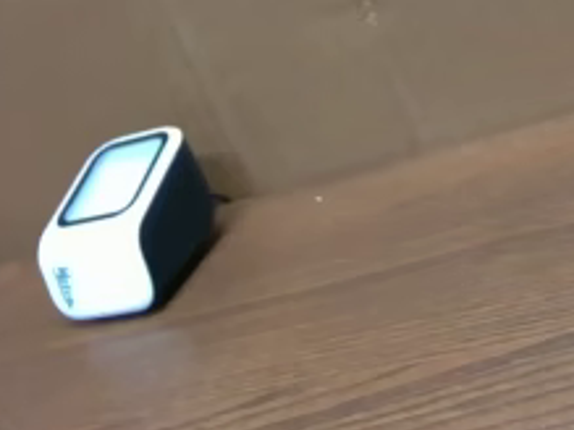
What's the distance from my viewpoint to the point at x=100, y=100? No need to be exact.
about 730 millimetres
For this image, determine the depth of the point at x=570, y=405. No need to be exact.
about 355 millimetres
Under 260 millimetres from the camera, the point at x=231, y=381?
no
Check whether the distance from the camera to the point at x=515, y=184 exceeds 300 millimetres.
yes
From where the camera sits, does the point at x=562, y=148 lie nearer than the point at x=187, y=72?
yes
